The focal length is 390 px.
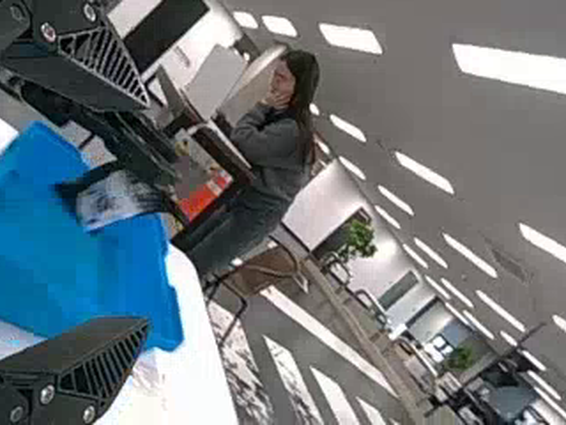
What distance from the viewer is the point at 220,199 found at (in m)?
1.440

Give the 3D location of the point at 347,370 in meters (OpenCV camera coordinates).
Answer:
(0.792, 1.941, 4.692)

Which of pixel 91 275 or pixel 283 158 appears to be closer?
pixel 91 275

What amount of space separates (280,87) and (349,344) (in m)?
5.369

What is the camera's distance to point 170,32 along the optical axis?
7.566 metres

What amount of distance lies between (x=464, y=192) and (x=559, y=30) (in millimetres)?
3167

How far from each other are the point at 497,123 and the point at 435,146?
1.460 metres

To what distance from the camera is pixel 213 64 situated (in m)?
1.412

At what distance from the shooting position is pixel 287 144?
159.4 centimetres

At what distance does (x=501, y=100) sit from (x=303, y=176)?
218.2cm

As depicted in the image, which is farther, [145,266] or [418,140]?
[418,140]

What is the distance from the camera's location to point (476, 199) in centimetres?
489.4

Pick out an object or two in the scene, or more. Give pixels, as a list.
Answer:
- white label [114, 202]

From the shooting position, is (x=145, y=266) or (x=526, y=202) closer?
(x=145, y=266)

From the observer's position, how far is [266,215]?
174.8 cm

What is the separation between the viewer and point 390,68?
4.224 meters

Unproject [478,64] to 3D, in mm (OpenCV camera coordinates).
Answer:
(1458, -1103, 2824)

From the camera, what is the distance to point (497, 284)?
677.6 centimetres
